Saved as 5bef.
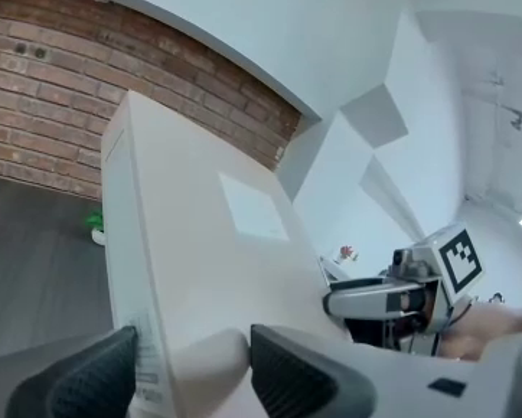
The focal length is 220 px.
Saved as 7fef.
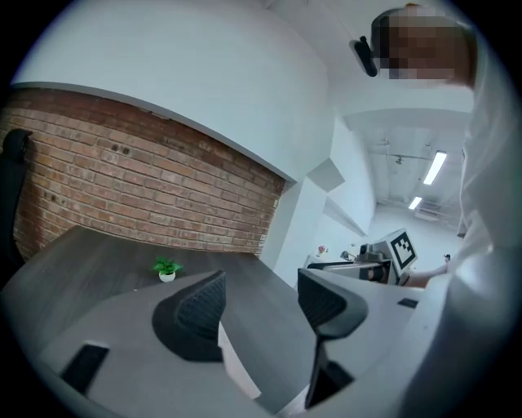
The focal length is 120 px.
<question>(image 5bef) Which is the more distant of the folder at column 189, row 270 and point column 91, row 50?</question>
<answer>Point column 91, row 50</answer>
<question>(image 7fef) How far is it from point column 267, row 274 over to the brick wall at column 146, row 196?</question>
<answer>Approximately 82.1 cm</answer>
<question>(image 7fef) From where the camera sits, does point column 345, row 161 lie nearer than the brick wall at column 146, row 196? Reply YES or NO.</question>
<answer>NO</answer>
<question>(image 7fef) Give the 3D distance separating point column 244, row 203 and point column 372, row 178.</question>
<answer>Approximately 350.2 cm</answer>
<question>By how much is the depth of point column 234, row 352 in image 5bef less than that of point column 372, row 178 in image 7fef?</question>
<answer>241.6 cm</answer>
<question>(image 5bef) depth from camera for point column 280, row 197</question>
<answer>Approximately 20.6 cm</answer>
